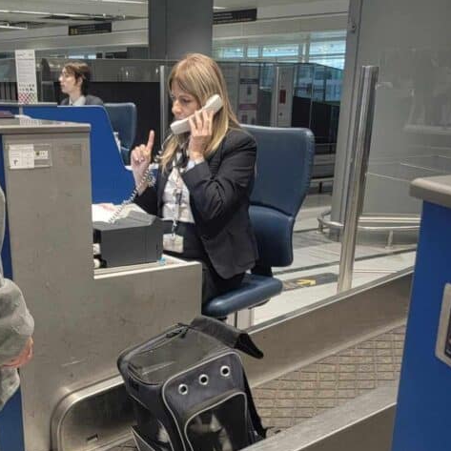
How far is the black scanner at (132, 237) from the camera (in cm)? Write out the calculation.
Edge pixels: (92, 237), (162, 237)
Physical size ≈ 23.2 cm
Size in pixels = 162 − 92 = 70 px
Focal length ≈ 680 px
Depth = focal length × physical size ÷ size in pixels = 680 × 23.2 ÷ 70 = 225.4 cm
